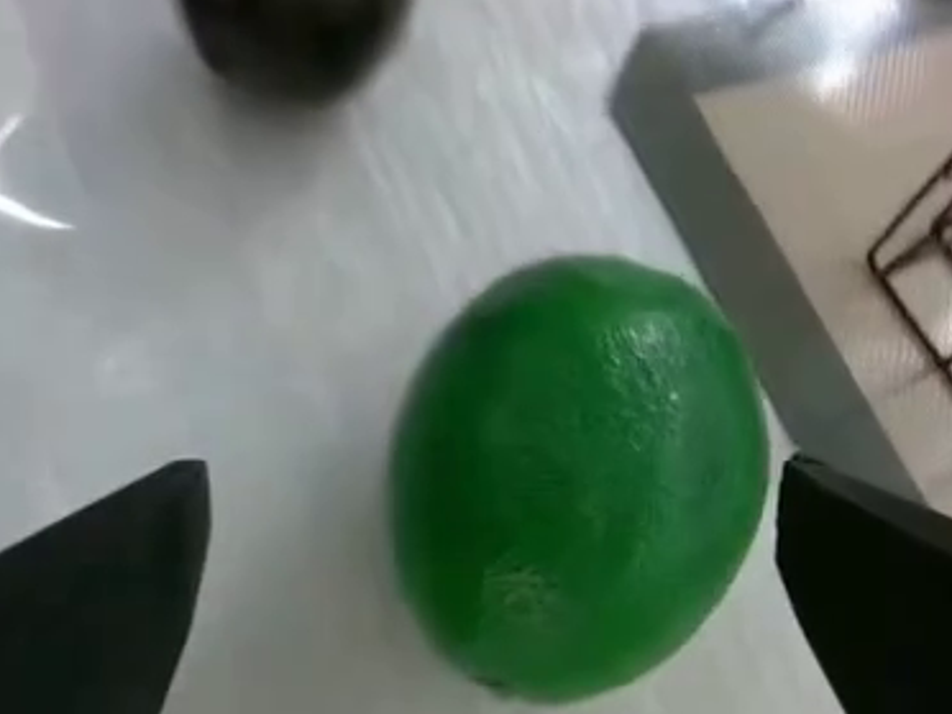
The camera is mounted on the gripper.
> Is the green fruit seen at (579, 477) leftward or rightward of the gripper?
Right
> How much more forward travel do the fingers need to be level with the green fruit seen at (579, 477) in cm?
About 1.7cm
